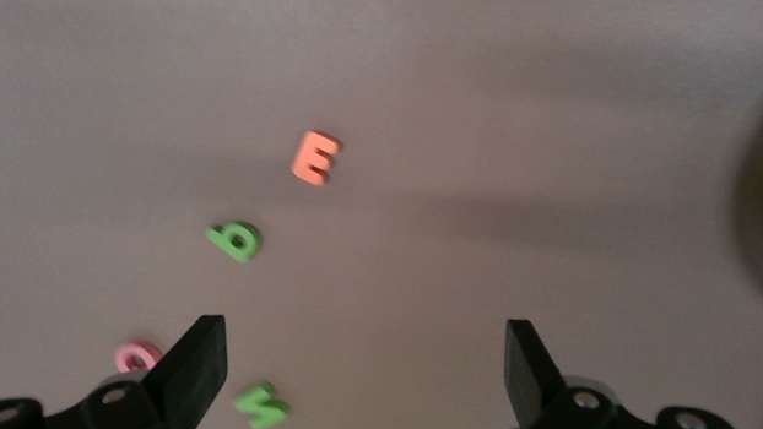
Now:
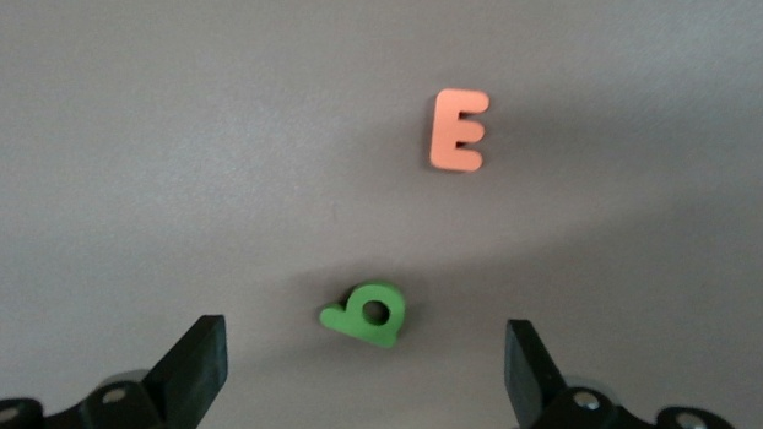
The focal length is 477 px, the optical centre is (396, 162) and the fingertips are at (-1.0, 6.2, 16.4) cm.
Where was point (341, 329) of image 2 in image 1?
[216, 243]
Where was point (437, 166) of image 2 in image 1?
[297, 176]
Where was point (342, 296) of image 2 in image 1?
[221, 223]
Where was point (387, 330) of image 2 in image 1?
[244, 253]
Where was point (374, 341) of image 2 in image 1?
[236, 257]
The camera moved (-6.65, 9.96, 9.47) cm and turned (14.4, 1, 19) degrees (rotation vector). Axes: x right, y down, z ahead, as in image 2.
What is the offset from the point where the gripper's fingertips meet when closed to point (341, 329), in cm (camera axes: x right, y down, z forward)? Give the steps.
Match in image 1: (216, 243)
Lens distortion: small
Corrected for the turn = (216, 243) rotated by (-14.4, -1, -19) degrees = (250, 437)
Shift in y = 437 - 329 = 108 px
Pixels from centre = 437 - 162 = 275 px
Depth = (focal length * move down - pixels from centre * move ahead) / shift = (477 * 9.96 - 275 * 9.47) / 108 = (4750.92 - 2604.25) / 108 = 2146.67 / 108 = 19.9 cm
Right of the camera = (x - centre x) * depth / focal length = (341 - 396) * 19.9 / 477 = -2.3 cm
Down from the camera = (y - centre y) * depth / focal length = (329 - 162) * 19.9 / 477 = 7.0 cm
Offset = (right, down, depth) - fingertips = (-2.3, 7.0, 19.9) - (-1.0, 6.2, 16.4) = (-1.3, 0.8, 3.5) cm
If I closed now, would that point be between the fingertips? no
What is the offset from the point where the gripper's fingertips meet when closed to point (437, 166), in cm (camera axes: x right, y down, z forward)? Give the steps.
Match in image 1: (297, 176)
Lens distortion: small
Corrected for the turn = (297, 176) rotated by (-14.4, -1, -19) degrees = (314, 333)
Shift in y = 333 - 166 = 167 px
Pixels from centre = 333 - 162 = 171 px
Depth = (focal length * move down - pixels from centre * move ahead) / shift = (477 * 9.96 - 171 * 9.47) / 167 = (4750.92 - 1619.37) / 167 = 3131.55 / 167 = 18.8 cm
Right of the camera = (x - centre x) * depth / focal length = (437 - 396) * 18.8 / 477 = 1.6 cm
Down from the camera = (y - centre y) * depth / focal length = (166 - 162) * 18.8 / 477 = 0.2 cm
Offset = (right, down, depth) - fingertips = (1.6, 0.2, 18.8) - (-1.0, 6.2, 16.4) = (2.6, -6.0, 2.4) cm
If I closed now, would that point be between the fingertips? no
